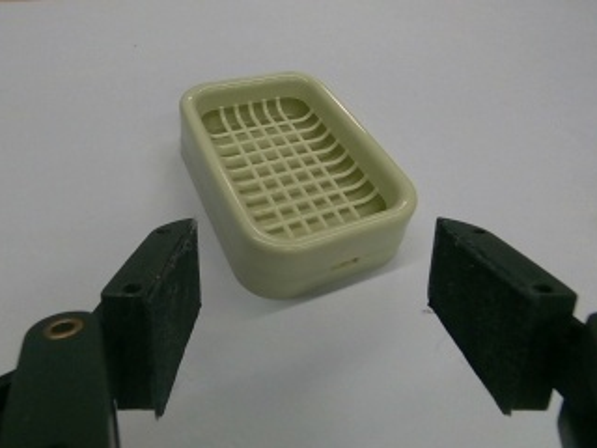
the soap dish at 306,191 grip opening	8.9 centimeters.
range to the soap dish at 306,191	20.3 centimeters.
